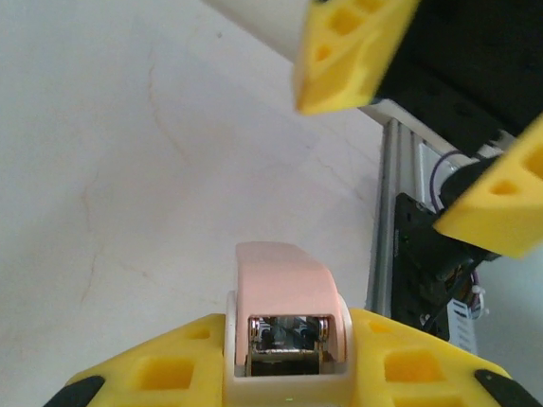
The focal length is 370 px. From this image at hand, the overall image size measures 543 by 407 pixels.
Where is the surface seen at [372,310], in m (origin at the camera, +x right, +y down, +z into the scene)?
(0.100, 0.106, 0.366)

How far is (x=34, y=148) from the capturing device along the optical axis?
290mm

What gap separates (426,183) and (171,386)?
0.580 meters

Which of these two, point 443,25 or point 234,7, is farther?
point 234,7

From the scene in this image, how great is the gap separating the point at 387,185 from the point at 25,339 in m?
0.439

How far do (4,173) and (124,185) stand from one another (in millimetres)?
81

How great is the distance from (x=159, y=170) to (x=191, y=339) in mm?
278

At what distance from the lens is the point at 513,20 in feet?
0.428

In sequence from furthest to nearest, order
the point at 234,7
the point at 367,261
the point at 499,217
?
the point at 234,7 → the point at 367,261 → the point at 499,217

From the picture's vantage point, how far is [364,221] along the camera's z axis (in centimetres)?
44.3

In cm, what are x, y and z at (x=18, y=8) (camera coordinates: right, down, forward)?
(-25.0, -19.3, 36.8)

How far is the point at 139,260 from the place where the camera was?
279 mm

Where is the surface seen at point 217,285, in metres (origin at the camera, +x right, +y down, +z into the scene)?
(-0.043, 0.065, 0.299)

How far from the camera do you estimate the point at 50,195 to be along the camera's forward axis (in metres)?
0.274

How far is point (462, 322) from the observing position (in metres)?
0.425

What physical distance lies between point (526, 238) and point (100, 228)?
0.265m

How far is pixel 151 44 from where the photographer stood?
440 mm

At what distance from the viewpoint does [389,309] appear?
0.373 m

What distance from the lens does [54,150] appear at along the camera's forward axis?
297mm

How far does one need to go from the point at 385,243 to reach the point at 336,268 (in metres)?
0.090

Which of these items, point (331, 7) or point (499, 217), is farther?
point (331, 7)

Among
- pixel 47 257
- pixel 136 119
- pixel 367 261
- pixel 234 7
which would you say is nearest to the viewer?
pixel 47 257
